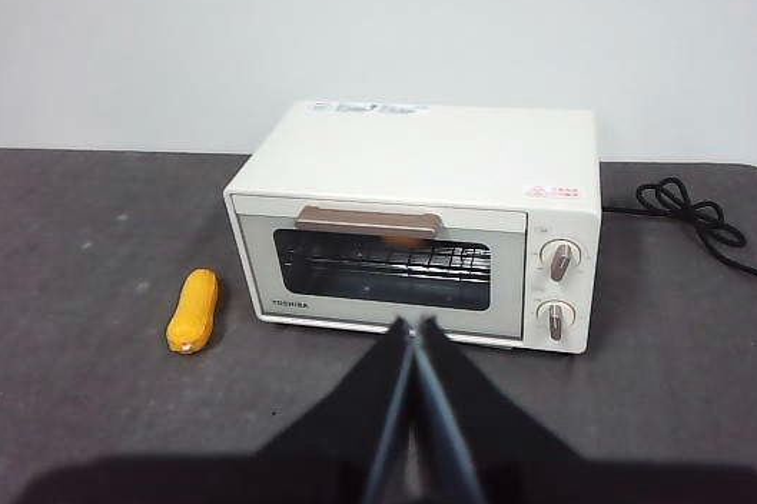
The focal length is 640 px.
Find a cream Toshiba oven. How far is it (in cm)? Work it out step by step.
Position in the image: (377, 212)
Edge pixels: (229, 214), (598, 232)
Span in the image = sqrt((598 - 229)^2 + (232 - 214)^2) = 369 px
Real span ≈ 35.2 cm
Distance = focal length * real span / span in the image = 640 * 35.2 / 369 = 61.1 cm
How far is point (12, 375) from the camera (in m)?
0.696
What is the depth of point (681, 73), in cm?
93.7
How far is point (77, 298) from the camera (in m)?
0.796
